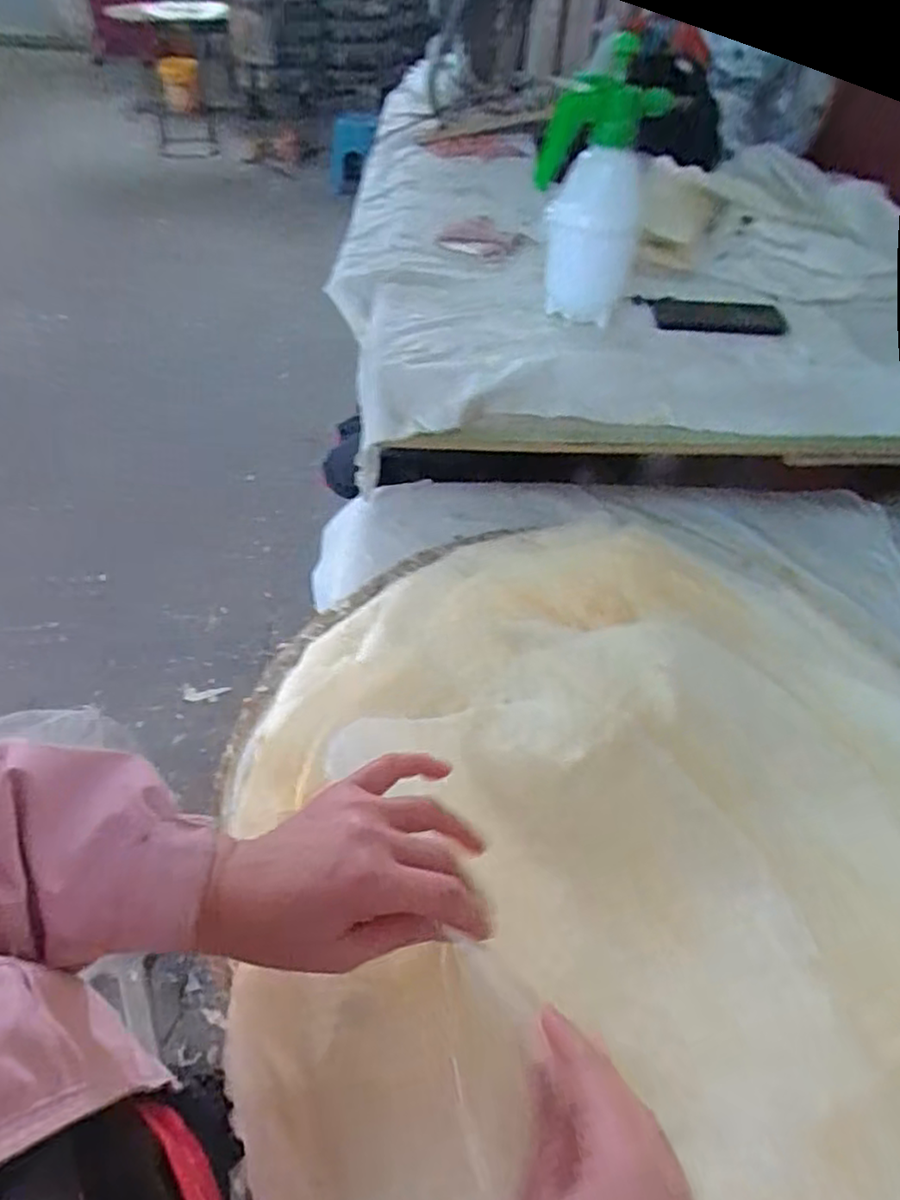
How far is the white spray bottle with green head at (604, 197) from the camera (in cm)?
82.7
